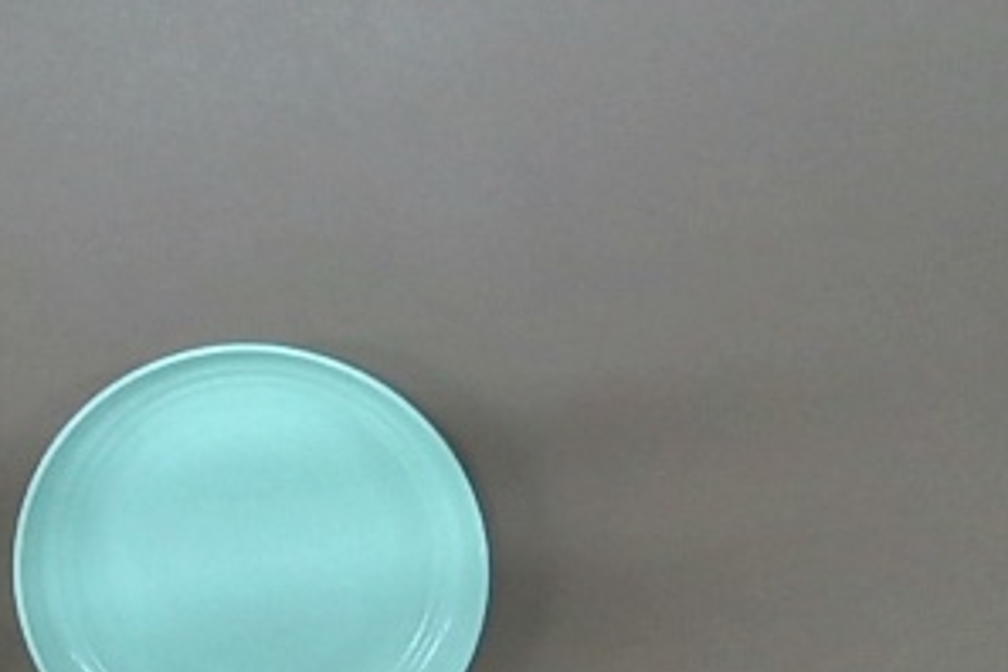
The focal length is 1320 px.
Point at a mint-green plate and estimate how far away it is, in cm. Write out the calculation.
Pixel: (252, 548)
Edges: (15, 571), (487, 571)
Apparent size = 487 - 15 = 472 px
Real size ≈ 19.8 cm
Depth = focal length · real size / apparent size = 1320 · 19.8 / 472 = 55.4 cm
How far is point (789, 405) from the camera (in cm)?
56.3
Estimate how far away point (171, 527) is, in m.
0.57
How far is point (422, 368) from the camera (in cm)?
56.1
